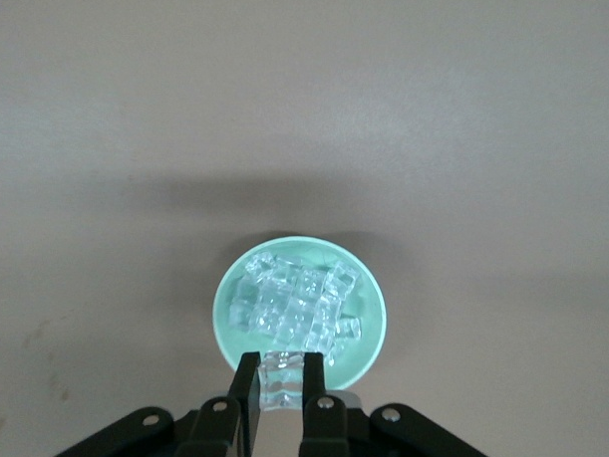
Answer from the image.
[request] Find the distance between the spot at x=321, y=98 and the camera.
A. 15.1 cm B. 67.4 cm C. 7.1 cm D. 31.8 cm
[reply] D.
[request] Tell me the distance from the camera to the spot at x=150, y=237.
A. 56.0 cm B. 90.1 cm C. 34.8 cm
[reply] C.
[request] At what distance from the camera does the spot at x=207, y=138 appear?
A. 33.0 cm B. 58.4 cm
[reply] A.
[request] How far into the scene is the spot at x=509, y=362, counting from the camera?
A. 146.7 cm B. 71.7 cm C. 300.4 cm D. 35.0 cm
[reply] D.
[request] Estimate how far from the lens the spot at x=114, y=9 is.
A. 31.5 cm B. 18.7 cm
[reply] A.
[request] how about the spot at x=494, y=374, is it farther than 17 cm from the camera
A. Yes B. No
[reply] A.
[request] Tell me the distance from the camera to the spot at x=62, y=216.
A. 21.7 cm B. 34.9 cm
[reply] B.
